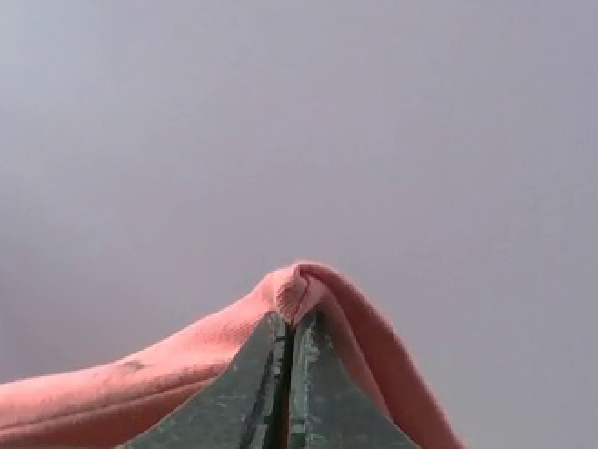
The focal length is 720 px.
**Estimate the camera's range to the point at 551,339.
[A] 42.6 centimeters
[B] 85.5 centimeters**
B

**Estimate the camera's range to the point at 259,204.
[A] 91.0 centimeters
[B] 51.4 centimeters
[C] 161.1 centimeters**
A

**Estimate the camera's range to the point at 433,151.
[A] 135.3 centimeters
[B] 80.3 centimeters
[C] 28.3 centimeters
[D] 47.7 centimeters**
B

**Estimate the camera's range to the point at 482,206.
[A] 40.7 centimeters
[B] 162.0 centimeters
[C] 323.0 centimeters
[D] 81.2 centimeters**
D

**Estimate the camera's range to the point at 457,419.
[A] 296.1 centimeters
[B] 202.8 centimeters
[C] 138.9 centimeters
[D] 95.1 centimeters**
D

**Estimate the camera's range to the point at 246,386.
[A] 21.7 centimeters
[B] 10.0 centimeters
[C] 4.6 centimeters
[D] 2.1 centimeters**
B

